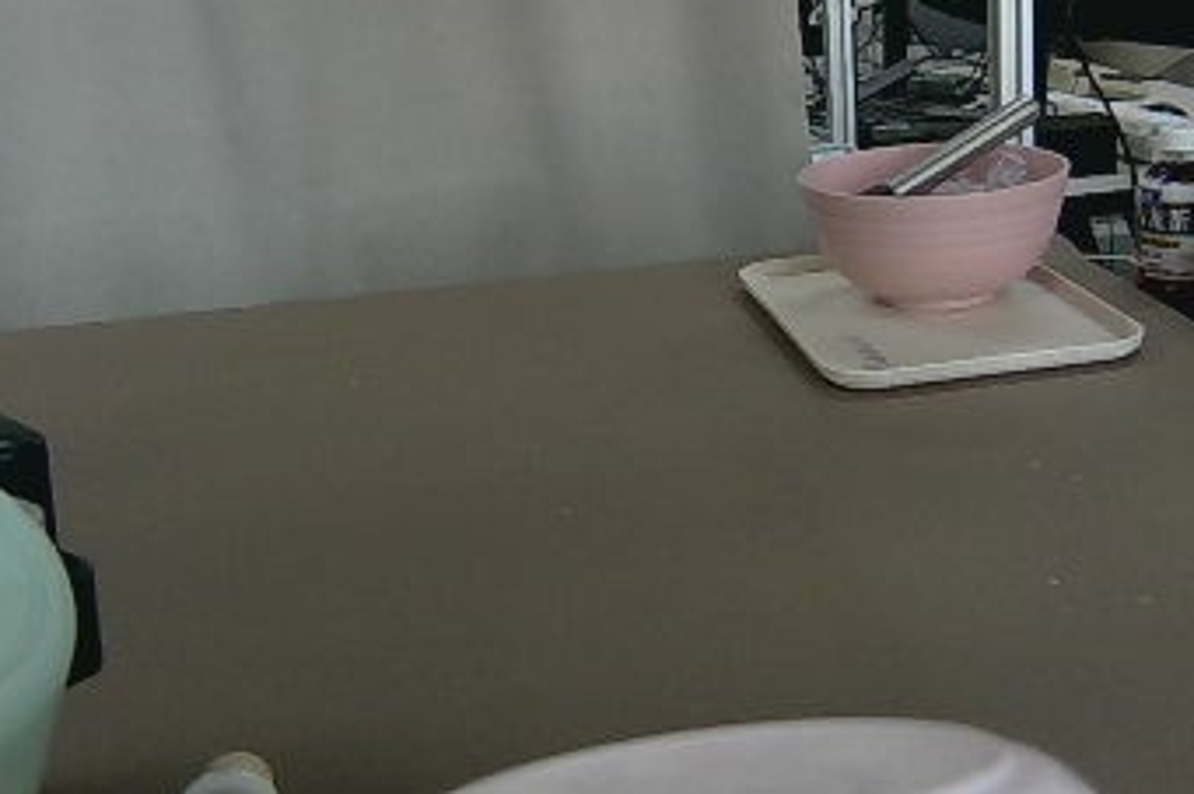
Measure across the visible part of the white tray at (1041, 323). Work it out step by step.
Physical span ≈ 25.4 cm
Edge pixels: (776, 319), (1140, 335)
Apparent span = √((1140 - 776)² + (335 - 319)²) = 364 px
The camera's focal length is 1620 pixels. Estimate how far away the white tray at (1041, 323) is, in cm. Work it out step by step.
Distance from the camera = focal length · physical span / apparent span = 1620 · 25.4 / 364 = 113.0 cm
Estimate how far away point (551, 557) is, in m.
0.825
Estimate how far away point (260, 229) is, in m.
1.922
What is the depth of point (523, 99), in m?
1.931
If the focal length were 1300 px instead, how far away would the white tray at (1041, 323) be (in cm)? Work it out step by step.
Distance from the camera = focal length · physical span / apparent span = 1300 · 25.4 / 364 = 90.7 cm
